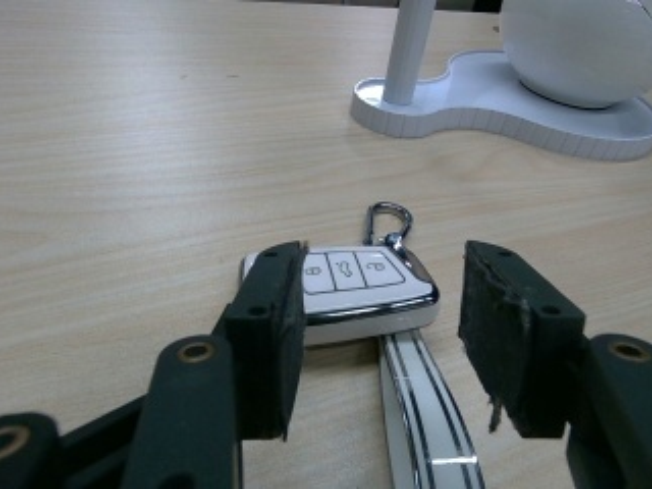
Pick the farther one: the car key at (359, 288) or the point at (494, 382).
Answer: the car key at (359, 288)
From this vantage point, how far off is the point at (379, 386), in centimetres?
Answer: ~14.2 cm
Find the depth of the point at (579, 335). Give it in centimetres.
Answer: ~6.8 cm
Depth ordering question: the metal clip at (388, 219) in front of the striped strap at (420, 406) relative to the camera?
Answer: no
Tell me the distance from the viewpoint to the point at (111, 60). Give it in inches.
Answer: ~12.4 in
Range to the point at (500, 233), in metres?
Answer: ~0.212 m
